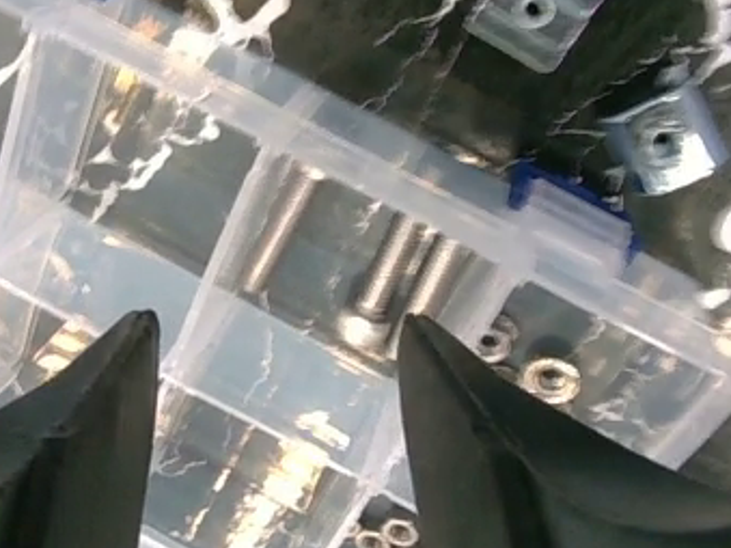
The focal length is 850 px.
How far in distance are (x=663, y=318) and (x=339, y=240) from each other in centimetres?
7.5

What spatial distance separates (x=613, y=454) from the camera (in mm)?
89

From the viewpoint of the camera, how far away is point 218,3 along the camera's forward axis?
187 mm

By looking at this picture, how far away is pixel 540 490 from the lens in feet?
0.251

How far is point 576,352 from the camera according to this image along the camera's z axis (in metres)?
0.209

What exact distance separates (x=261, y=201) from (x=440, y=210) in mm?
43

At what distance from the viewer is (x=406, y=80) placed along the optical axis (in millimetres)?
187

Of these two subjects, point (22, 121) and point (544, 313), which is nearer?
point (22, 121)

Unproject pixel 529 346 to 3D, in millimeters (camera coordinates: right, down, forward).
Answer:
(39, 17, 211)

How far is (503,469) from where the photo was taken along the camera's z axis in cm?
8.5

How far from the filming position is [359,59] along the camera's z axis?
187mm

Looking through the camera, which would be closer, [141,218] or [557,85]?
[557,85]

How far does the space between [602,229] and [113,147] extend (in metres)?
0.120

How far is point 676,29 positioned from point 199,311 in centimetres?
11.8

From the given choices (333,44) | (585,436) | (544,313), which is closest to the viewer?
(585,436)

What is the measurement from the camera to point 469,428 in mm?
96

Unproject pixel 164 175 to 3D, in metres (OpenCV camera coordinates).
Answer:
(-0.051, -0.025, 0.211)

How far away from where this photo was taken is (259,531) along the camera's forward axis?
0.254 metres

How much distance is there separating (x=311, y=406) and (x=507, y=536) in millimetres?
124

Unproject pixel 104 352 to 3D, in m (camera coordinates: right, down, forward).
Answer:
(-0.038, 0.011, 0.121)

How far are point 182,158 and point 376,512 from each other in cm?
11.5

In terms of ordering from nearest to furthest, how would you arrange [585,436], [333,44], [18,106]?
[585,436] → [18,106] → [333,44]

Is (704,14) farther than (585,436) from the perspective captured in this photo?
Yes
